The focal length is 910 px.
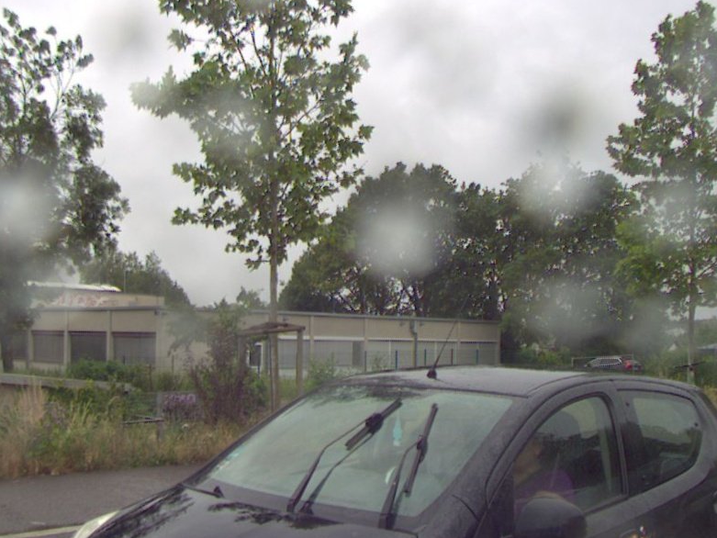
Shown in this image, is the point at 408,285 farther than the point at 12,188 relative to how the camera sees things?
Yes

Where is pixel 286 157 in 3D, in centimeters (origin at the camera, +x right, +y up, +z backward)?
(-104, 151, -1296)

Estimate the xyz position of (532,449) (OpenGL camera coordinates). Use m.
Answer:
(0.70, -0.72, -3.81)

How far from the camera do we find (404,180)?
76144 millimetres

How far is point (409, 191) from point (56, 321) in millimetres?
32128

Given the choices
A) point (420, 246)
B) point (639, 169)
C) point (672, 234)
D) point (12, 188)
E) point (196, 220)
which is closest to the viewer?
point (196, 220)

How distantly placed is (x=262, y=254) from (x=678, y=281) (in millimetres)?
11601

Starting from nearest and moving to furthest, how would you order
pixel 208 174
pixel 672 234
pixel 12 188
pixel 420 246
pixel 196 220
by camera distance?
pixel 196 220 < pixel 208 174 < pixel 672 234 < pixel 12 188 < pixel 420 246

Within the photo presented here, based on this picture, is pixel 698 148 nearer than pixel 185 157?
No

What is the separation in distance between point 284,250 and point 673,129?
10.8 meters

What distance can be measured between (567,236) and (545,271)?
2.84 metres

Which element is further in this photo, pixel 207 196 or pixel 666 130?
pixel 666 130

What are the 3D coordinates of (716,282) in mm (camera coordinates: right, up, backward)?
(7287, -311, -19828)

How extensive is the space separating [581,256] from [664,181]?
5069 centimetres

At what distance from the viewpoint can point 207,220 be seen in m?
12.1

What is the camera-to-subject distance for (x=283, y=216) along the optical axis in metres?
13.7

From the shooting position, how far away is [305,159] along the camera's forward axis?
12.5m

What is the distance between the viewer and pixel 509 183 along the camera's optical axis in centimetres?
6902

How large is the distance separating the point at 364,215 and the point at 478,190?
386 inches

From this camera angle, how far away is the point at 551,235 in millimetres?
65632

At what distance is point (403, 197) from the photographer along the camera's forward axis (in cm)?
8089

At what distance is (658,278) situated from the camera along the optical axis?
20.5 meters

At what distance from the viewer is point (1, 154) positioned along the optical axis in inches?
1352
